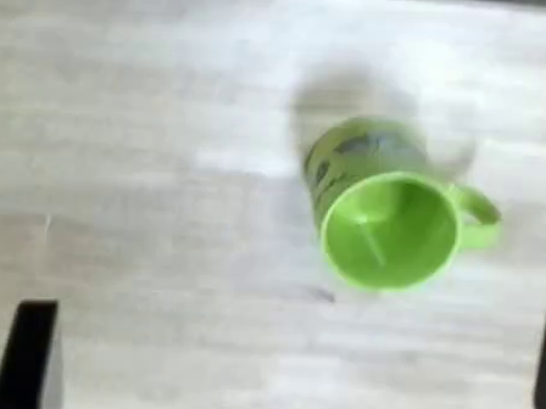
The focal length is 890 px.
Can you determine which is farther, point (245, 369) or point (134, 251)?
point (245, 369)

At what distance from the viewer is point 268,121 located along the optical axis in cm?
62.9

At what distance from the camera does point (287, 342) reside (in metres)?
0.716

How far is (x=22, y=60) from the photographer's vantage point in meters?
0.595

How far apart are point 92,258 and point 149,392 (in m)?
0.136

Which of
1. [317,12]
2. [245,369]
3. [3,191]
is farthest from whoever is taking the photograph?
[245,369]

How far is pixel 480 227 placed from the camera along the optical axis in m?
0.585

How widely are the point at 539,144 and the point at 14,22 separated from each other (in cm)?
36.8

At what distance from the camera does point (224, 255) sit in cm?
67.5

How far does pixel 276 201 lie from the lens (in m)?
0.658

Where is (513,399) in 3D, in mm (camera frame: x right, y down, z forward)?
(191, 159, 757)

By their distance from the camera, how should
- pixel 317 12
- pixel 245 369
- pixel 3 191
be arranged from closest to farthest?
pixel 317 12, pixel 3 191, pixel 245 369

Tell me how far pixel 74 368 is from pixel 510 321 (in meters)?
0.344

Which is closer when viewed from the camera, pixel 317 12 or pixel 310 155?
pixel 317 12

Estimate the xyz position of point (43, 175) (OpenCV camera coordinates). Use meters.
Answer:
(-0.167, -0.021, 0.634)

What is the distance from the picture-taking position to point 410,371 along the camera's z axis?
738 mm

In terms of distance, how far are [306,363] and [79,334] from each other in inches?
7.23

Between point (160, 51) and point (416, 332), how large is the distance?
0.301 metres

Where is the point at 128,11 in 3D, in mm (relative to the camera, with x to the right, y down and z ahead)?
(-96, -127, 585)

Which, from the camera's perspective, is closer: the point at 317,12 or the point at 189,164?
the point at 317,12

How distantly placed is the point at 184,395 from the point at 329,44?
314mm

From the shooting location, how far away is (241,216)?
26.03 inches

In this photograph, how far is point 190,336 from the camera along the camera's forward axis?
27.88 inches
